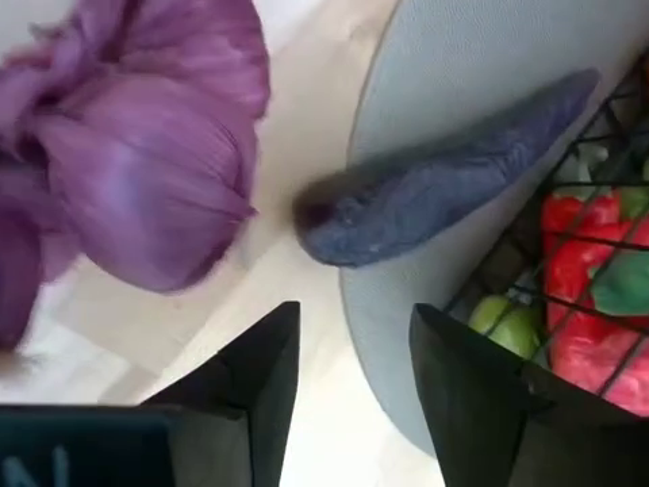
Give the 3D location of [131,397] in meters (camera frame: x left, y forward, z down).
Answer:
(0.078, 0.173, 0.062)

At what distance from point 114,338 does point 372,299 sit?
0.111m

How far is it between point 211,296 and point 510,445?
135 mm

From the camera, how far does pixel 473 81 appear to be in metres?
0.191

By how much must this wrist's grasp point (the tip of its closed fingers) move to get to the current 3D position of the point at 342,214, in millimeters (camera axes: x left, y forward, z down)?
(2, 49, -31)

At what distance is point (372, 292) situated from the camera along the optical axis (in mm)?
204

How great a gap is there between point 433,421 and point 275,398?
0.125 feet

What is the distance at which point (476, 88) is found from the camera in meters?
0.193

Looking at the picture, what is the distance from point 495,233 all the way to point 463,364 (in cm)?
16.2

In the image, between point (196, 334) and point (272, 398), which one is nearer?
point (272, 398)

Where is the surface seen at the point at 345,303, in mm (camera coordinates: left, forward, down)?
(-9, 202, 28)

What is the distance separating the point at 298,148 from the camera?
6.66 inches

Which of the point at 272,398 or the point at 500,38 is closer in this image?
the point at 272,398

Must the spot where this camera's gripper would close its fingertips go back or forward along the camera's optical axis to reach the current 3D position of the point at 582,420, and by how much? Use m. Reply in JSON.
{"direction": "back", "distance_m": 0.056}

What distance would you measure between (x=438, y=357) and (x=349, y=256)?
79 mm

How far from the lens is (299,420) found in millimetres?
213

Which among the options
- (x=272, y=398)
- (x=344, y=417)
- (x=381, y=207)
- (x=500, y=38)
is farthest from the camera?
(x=344, y=417)

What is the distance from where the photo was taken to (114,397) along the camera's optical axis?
0.559 ft

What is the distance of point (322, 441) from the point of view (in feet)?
0.736

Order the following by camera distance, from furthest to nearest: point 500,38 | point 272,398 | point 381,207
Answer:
point 500,38
point 381,207
point 272,398

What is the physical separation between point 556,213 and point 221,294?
162 mm

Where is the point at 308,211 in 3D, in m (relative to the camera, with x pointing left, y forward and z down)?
(0.006, 0.168, -0.012)

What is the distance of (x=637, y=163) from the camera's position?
210mm

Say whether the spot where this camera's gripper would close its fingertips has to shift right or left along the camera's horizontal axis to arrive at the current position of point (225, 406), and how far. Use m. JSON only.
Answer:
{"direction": "left", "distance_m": 0.021}

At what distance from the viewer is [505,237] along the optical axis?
8.88 inches

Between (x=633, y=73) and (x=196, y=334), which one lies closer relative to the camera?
(x=196, y=334)

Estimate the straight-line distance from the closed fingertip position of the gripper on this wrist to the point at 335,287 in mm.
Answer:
88
